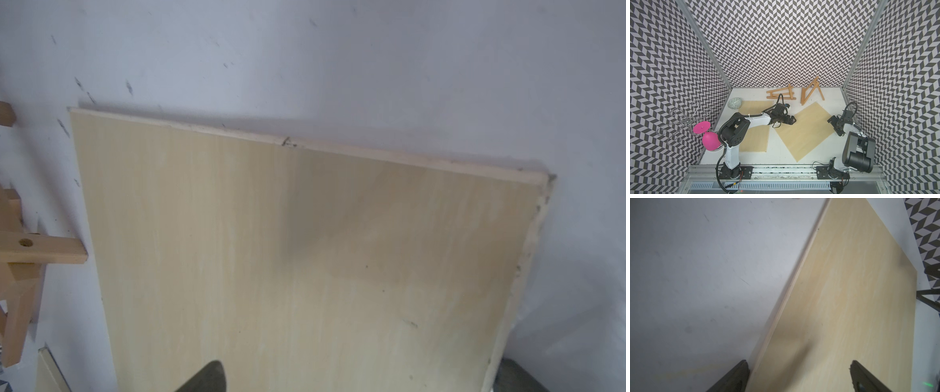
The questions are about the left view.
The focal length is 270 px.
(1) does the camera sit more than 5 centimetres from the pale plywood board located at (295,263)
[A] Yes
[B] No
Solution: [A]
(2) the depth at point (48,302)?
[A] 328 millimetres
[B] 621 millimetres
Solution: [A]
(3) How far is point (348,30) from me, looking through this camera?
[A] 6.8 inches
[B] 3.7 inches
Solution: [B]
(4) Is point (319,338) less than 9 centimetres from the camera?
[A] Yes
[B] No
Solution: [B]
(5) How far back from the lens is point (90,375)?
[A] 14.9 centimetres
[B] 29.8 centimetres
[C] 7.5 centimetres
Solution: [B]
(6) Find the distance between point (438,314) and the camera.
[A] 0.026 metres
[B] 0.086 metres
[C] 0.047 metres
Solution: [B]
